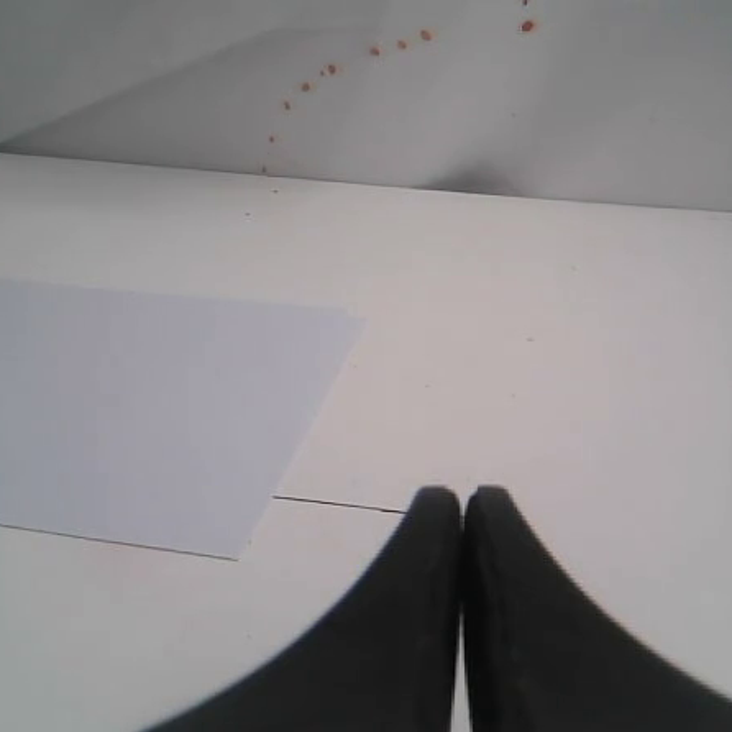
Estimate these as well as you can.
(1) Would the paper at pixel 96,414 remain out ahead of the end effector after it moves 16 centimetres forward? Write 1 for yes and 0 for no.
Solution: 1
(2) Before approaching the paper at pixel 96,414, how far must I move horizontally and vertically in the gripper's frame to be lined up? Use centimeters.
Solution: left: 18.3, then down: 10.2
